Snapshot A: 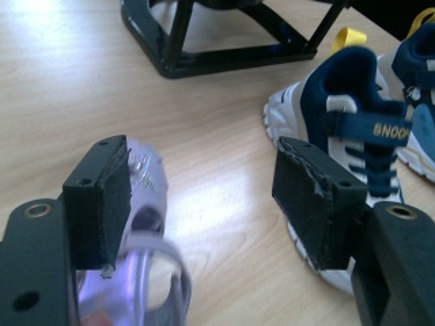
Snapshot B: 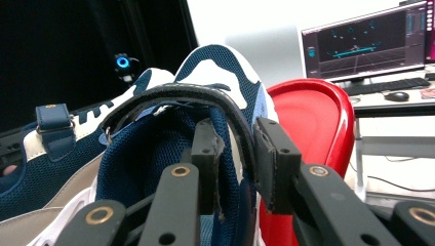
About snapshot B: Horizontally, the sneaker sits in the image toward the left.
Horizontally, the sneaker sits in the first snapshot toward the right.
